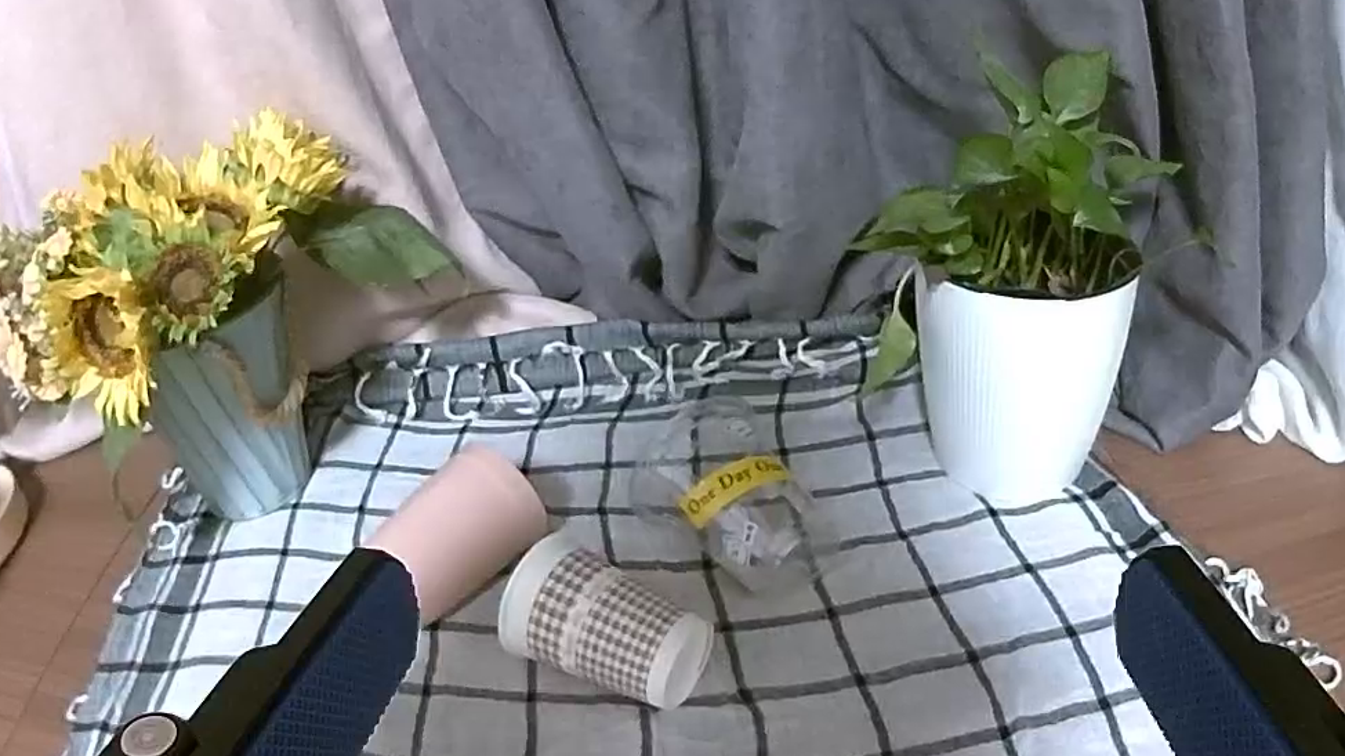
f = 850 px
Q1. Width across the white plant pot at pixel <1017, 376>, please. Measure in centimetres.
A1. 12.1

Q2. When you look at this picture and think about how far things are from the camera, which would you say is nearer, the sunflower pot at pixel <227, 395> or the checked paper cup at pixel <572, 614>?
A2. checked paper cup

Q3. Camera-to-white plant pot at pixel <1017, 376> range, in centimetres?
A3. 48.5

